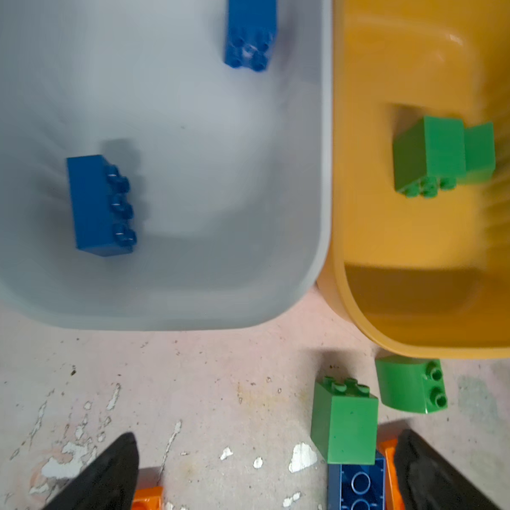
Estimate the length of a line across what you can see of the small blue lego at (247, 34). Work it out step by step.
True size ≈ 3.0 cm
Opposite edges: (227, 33), (275, 36)
Size in pixels = sqrt((275 - 227)^2 + (36 - 33)^2) = 48 px
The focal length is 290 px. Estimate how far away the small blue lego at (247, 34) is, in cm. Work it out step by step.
Depth = focal length * true size / size in pixels = 290 * 3.0 / 48 = 18.1 cm
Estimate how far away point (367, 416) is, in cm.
17.7
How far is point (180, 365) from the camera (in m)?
0.190
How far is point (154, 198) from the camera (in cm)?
19.0
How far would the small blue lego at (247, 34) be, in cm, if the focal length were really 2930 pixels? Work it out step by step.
Depth = focal length * true size / size in pixels = 2930 * 3.0 / 48 = 183.1 cm
